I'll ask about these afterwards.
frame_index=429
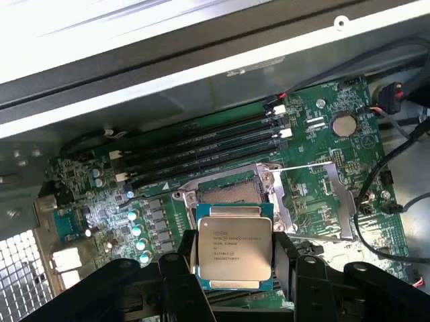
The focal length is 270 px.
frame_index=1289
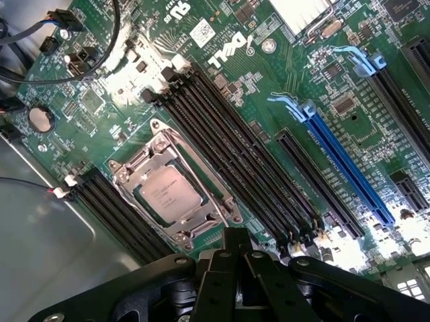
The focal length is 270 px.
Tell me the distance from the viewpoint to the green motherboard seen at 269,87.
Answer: 6.6 inches.
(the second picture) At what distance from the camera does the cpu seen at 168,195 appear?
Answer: 8.2 inches.
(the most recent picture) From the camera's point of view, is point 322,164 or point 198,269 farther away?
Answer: Point 322,164.
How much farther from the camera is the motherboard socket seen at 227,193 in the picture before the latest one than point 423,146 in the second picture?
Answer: 3.6 inches.
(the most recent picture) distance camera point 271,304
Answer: 2.9 inches.
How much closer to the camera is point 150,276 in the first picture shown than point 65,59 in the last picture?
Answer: 3.3 inches.
